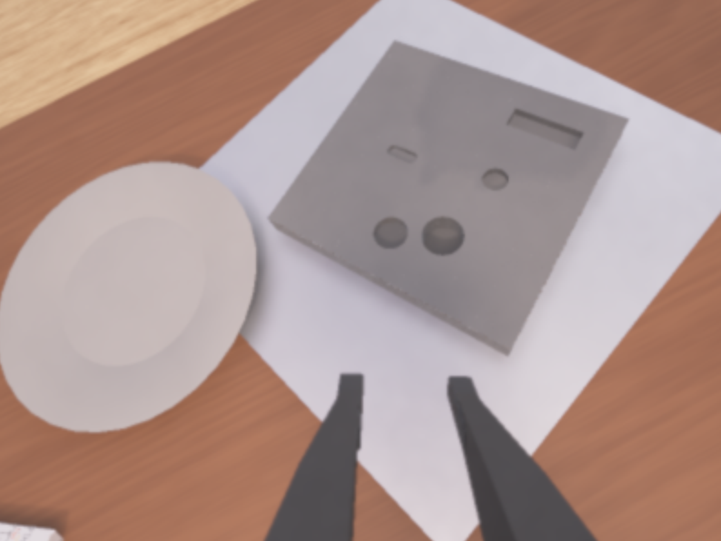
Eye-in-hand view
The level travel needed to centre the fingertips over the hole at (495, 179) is 7 inches.
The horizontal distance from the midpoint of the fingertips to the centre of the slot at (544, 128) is 8 inches.
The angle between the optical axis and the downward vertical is 22°.
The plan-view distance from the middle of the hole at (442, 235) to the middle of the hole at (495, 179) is 2 inches.
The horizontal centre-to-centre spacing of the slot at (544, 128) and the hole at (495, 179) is 2 inches.
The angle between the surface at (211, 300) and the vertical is 71°.
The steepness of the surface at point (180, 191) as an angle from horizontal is 12°.
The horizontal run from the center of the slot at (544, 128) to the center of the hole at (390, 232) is 5 inches.
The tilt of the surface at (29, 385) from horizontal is 12°.
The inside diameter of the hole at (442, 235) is 1 inch.
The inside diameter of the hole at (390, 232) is 1 inch.
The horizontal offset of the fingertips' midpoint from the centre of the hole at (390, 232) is 5 inches.
